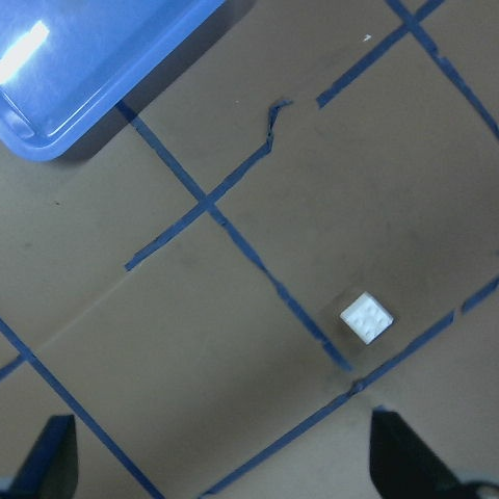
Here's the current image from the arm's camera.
The tiny white square plastic brick located at column 368, row 319 measures 3.8 centimetres across.
The distance between the lens and the tiny white square plastic brick located at column 368, row 319 is 45.6 centimetres.
